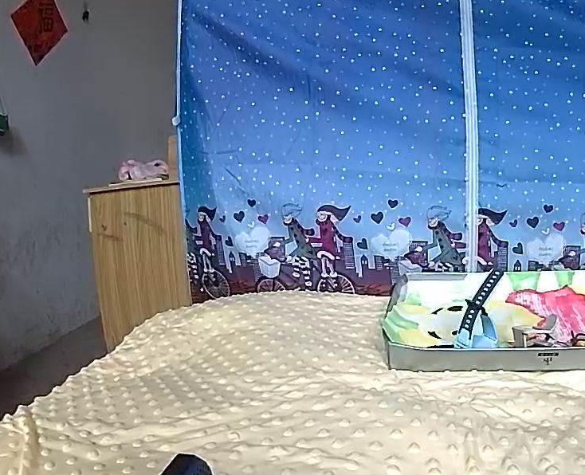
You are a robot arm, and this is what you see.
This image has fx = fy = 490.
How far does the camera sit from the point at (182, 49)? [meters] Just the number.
1.34
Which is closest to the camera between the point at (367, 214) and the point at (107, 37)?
point at (367, 214)
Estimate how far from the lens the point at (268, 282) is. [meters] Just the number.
1.31
